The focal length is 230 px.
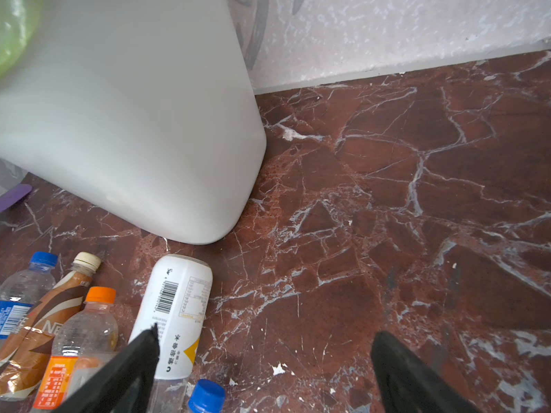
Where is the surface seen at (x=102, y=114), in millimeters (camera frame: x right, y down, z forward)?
(-103, -52, 133)

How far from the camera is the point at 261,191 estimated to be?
0.335 m

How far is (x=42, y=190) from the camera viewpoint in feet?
1.625

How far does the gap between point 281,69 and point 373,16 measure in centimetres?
15.7

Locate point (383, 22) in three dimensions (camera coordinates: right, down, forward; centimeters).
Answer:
(15.9, -25.6, 35.9)

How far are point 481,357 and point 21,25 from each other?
0.349m

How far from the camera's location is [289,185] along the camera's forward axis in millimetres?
326

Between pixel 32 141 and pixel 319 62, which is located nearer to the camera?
pixel 32 141

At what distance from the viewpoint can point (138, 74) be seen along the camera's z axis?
14.1 centimetres

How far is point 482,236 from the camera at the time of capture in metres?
0.242

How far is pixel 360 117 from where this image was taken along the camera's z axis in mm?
349

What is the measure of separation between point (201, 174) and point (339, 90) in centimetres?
27.9

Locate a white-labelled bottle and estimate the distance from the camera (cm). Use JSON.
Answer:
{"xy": [176, 307], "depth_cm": 21.8}

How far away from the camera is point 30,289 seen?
1.027ft

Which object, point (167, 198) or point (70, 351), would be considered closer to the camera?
point (167, 198)

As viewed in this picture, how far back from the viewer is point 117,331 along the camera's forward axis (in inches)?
11.03

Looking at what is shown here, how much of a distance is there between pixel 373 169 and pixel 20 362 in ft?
1.550

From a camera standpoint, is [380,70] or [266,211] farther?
[380,70]

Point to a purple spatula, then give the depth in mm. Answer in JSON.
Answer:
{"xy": [8, 200], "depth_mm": 484}
